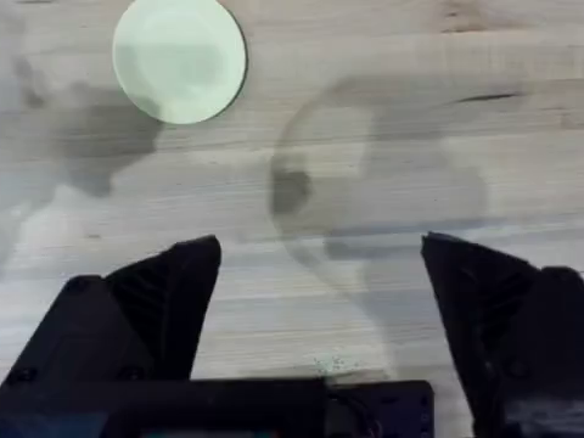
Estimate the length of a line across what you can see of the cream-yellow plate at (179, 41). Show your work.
Real size ≈ 11.7 cm
Opposite edges: (113, 62), (246, 62)
Size in pixels = 246 - 113 = 133 px
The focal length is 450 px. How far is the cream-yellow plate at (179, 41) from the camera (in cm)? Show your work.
Distance = focal length × real size / size in pixels = 450 × 11.7 / 133 = 39.6 cm
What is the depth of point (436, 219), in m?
0.420
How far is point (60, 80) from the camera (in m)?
0.396
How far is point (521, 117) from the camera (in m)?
0.404
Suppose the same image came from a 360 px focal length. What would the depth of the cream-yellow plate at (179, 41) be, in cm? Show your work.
Distance = focal length × real size / size in pixels = 360 × 11.7 / 133 = 31.7 cm
